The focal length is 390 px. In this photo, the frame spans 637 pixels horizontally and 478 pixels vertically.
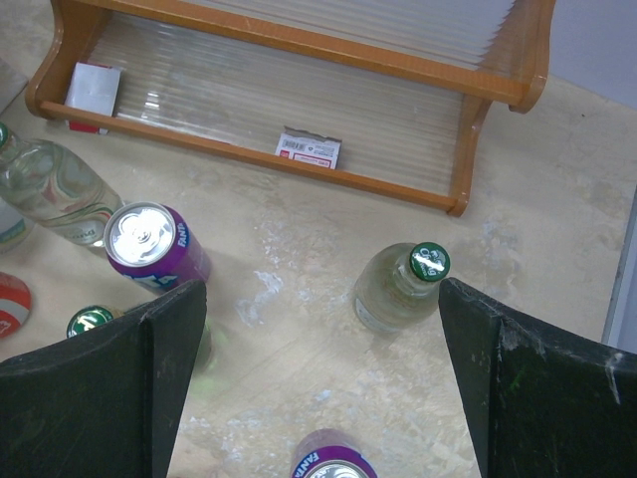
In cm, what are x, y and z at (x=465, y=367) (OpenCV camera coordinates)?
(4.4, 3.9, 12.3)

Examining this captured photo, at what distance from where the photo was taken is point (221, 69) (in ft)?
1.61

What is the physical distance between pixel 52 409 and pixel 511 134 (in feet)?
1.76

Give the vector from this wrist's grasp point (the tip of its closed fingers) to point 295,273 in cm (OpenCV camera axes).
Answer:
(-3.1, 1.5, 26.8)

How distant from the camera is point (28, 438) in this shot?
62 mm

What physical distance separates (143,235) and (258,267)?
0.452 feet

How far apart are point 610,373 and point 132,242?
0.31 metres

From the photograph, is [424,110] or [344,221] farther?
[424,110]

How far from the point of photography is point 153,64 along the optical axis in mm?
486

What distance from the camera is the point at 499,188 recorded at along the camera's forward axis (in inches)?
18.32

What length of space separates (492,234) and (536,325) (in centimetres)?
37.9

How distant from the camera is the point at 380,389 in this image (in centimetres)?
38.7

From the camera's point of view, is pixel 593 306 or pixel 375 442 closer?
pixel 375 442

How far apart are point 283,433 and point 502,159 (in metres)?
0.40

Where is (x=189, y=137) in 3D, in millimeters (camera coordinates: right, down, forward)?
(-150, -117, 430)

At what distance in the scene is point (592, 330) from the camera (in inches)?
16.58

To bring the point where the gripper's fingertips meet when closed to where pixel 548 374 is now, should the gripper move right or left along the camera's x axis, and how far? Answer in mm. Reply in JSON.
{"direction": "right", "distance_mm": 46}

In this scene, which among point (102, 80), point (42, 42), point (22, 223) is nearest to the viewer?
point (22, 223)

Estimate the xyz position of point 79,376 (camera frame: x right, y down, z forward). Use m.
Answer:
(-0.047, 0.025, 0.073)

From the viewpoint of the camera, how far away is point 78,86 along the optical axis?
17.70 inches

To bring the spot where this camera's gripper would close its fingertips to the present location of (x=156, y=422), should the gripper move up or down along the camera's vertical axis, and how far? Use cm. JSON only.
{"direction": "down", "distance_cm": 3.3}

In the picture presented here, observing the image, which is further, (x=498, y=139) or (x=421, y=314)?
(x=498, y=139)

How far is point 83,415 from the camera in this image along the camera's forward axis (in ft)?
0.24

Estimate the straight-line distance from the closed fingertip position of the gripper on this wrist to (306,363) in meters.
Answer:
0.26

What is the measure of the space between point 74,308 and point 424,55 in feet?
1.67

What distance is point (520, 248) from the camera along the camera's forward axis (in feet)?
1.46

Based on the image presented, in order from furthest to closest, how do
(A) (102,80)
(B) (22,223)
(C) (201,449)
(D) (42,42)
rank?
(D) (42,42) > (A) (102,80) > (B) (22,223) > (C) (201,449)
